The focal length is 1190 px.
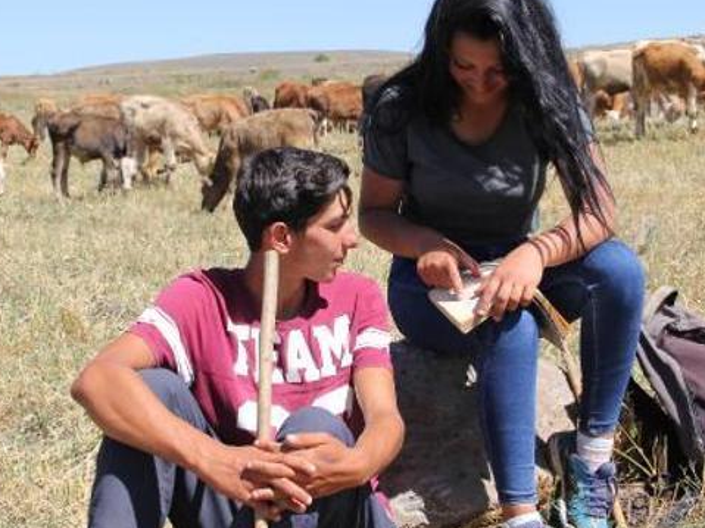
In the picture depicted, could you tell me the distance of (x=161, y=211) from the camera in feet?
41.6

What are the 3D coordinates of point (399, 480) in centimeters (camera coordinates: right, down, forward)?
(14, 66, 363)

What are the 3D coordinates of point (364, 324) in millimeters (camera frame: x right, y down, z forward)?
(31, 160, 3147)

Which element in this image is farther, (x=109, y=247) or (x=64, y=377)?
(x=109, y=247)

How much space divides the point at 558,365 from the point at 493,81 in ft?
5.15

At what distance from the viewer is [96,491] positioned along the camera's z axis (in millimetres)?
2781

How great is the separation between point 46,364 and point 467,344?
265cm

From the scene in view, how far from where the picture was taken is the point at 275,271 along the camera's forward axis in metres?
2.87

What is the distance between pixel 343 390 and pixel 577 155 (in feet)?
3.09

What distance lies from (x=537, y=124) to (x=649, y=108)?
1823 centimetres

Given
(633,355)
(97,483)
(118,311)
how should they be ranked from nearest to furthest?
(97,483) → (633,355) → (118,311)

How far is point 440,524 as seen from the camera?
11.6ft

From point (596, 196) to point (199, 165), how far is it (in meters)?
13.9

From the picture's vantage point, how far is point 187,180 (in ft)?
56.5

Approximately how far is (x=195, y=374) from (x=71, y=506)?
3.75ft

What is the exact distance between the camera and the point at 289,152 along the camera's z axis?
3083mm

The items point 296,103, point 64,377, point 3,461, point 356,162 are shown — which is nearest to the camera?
point 3,461

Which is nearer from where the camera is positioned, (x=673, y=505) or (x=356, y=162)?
(x=673, y=505)

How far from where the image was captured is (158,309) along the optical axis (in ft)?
9.86

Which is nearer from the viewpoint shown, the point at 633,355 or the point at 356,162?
the point at 633,355

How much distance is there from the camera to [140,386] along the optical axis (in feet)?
9.12

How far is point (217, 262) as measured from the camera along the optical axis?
8.54 meters

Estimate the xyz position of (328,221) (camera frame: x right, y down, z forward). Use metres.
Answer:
(-0.06, -0.11, 3.07)
